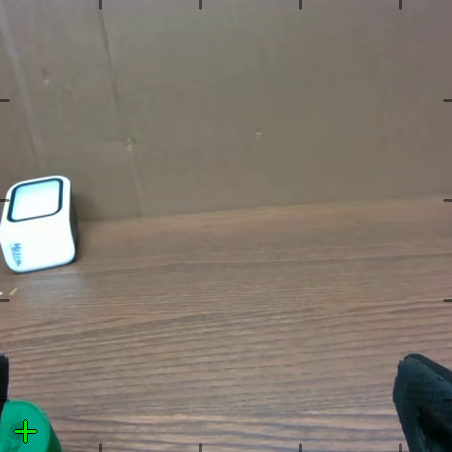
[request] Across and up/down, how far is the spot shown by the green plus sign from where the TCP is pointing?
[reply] 3.6 inches to the left / 4.4 inches down
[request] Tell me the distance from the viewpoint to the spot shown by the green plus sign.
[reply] 8.2 inches
